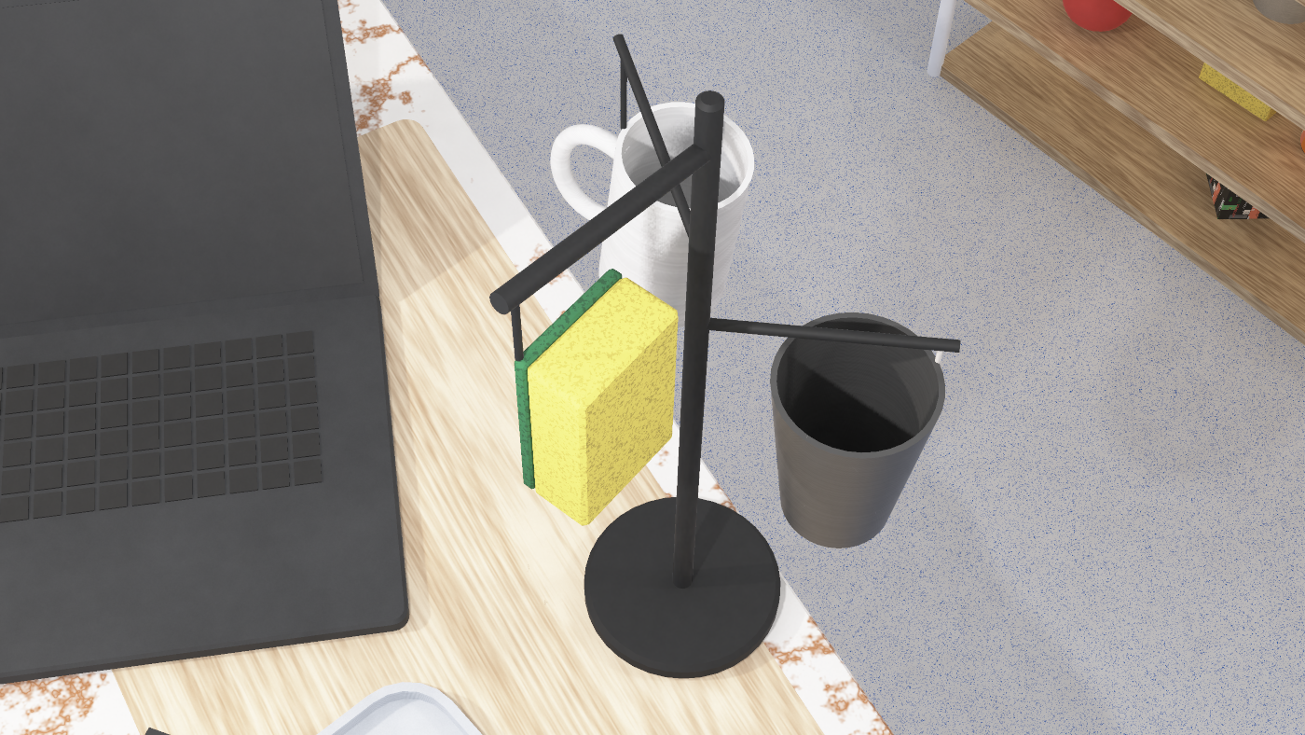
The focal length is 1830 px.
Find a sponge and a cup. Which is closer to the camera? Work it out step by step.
Sponge: at (597, 395), depth ≈ 70.4 cm
Cup: at (849, 418), depth ≈ 90.3 cm
Comparison: 70.4 < 90.3
Answer: sponge
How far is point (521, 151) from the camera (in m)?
2.168
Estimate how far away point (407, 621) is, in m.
1.052
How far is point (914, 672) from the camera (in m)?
1.799
